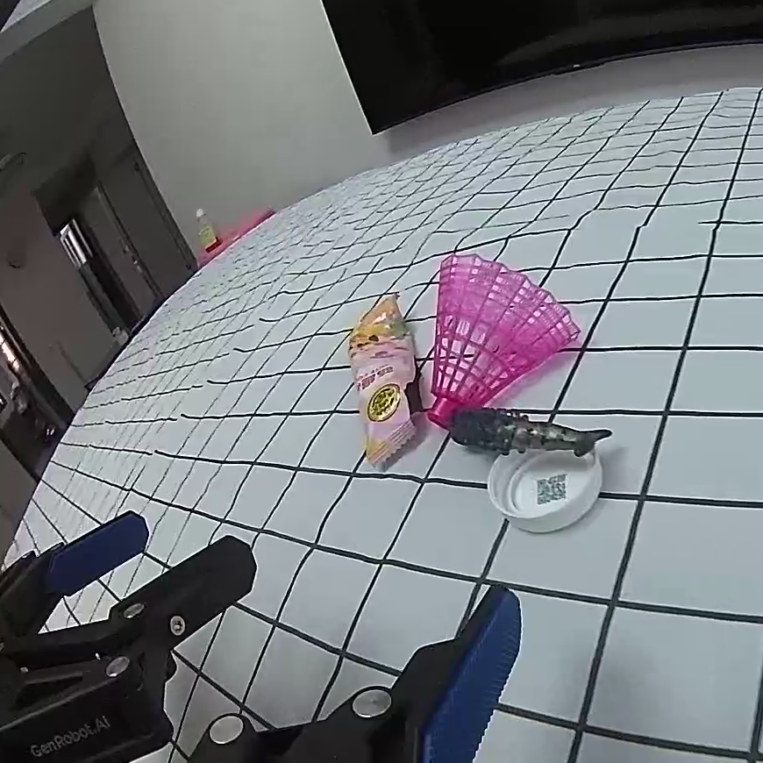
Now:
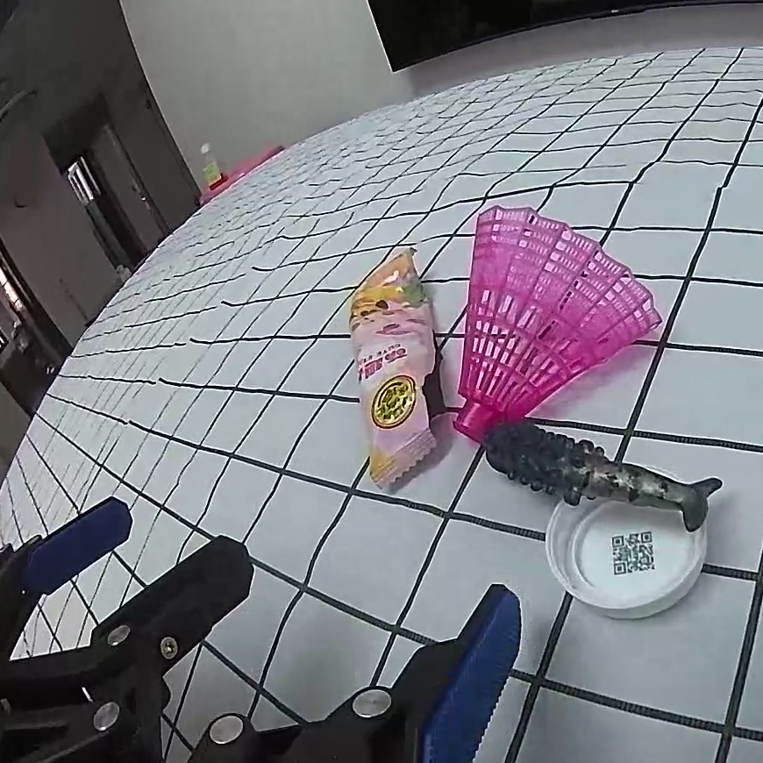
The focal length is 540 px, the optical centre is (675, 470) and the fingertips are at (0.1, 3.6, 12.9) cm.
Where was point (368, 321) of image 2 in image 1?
[363, 350]
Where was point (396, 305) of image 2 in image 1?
[385, 338]
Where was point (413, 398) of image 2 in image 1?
[398, 398]
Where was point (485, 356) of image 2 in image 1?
[447, 363]
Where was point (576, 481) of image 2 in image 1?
[506, 435]
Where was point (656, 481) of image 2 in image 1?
[558, 429]
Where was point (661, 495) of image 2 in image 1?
[562, 438]
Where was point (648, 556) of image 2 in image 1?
[561, 490]
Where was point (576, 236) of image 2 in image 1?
[509, 272]
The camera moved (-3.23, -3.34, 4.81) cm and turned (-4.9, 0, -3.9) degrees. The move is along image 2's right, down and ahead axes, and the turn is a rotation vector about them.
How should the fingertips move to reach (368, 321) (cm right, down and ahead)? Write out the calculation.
Same point in image 1: (363, 350)
Lens distortion: too large to triangulate
Depth ≈ 19.3 cm
Right of the camera ≈ -12.8 cm
Down from the camera ≈ -6.2 cm
From the fingertips = (right, down, depth) − fingertips = (-12.8, -6.2, 19.3) − (0.1, 3.6, 12.9) = (-12.9, -9.8, 6.4) cm
Would the fingertips close on that exact spot? no
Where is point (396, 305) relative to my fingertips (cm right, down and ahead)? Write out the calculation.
Same point in image 1: (385, 338)
Lens distortion: too large to triangulate
Depth ≈ 20.7 cm
Right of the camera ≈ -12.3 cm
Down from the camera ≈ -7.2 cm
From the fingertips = (right, down, depth) − fingertips = (-12.3, -7.2, 20.7) − (0.1, 3.6, 12.9) = (-12.4, -10.8, 7.8) cm
Would the fingertips close on that exact spot? no
